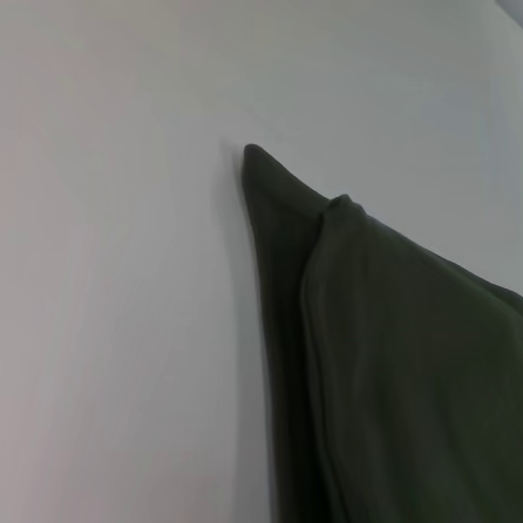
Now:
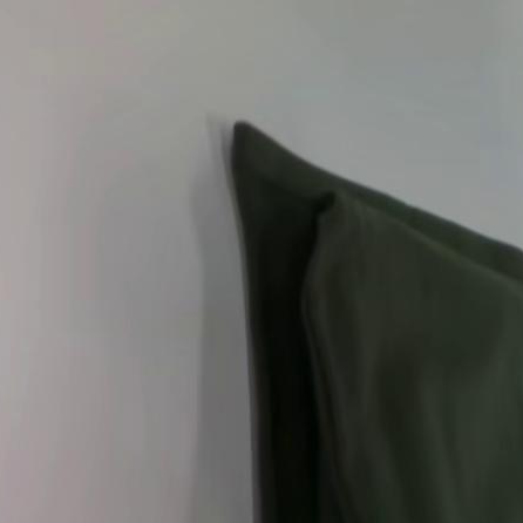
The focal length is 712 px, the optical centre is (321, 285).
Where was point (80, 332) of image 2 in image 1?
[66, 507]
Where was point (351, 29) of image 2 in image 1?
[393, 200]
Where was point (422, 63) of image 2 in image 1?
[465, 238]
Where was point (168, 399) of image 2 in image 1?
out of view
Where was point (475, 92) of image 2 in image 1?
[519, 270]
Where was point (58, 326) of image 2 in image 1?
[40, 498]
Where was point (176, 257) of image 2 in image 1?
[193, 421]
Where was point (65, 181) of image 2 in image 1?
[76, 327]
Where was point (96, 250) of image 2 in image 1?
[101, 407]
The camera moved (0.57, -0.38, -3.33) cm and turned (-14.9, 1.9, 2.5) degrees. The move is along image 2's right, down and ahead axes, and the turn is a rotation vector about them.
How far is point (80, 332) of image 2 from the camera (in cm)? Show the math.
Match in image 1: (66, 507)
Lens distortion: small
Without the rotation = (66, 507) rotated by (14.9, -1.9, -2.5) degrees = (57, 327)
Shift in x = 57 - 80 = -23 px
Pixels from centre = 57 - 321 = -264 px
Depth = (focal length × move right - pixels from centre × move ahead) / shift = (712 × 0.57 - (-264) × (-3.33)) / (-23) = (405.84 - 879.12) / (-23) = -473.28 / (-23) = 20.6 cm
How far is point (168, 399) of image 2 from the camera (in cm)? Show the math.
Match in image 1: out of view, so can't triangulate
Depth by eye ≈ 21.9 cm
